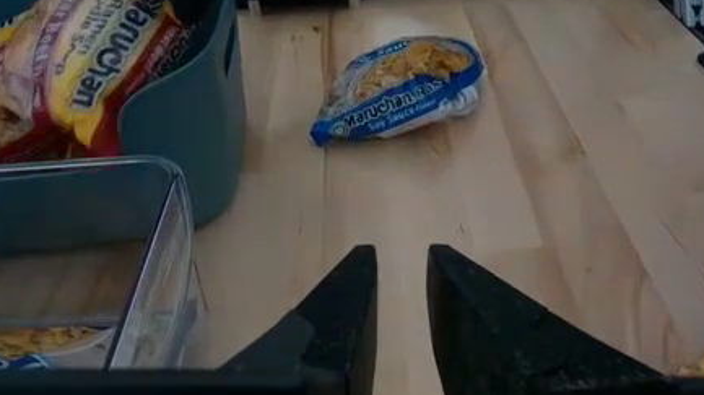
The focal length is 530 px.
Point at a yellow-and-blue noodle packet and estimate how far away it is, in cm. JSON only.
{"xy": [402, 88], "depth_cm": 37.3}
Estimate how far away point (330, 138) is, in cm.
39.5
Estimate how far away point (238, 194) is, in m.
0.36
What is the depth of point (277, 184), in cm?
36.2
